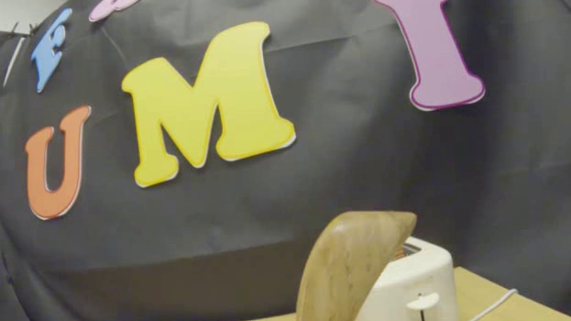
[request] Depth estimate for the spot at pixel column 212, row 50, please.
[reply] 58.1 centimeters.
[request] Q: distance between the spot at pixel column 139, row 285 and the spot at pixel column 330, row 66?
[reply] 63.7 centimeters.
[request] What depth would a depth sensor at the camera report for the spot at pixel column 139, row 285?
[reply] 55.9 centimeters.
[request] Do you think the spot at pixel column 231, row 17 or the spot at pixel column 335, row 182 is closer to the camera?
[reply] The spot at pixel column 335, row 182.
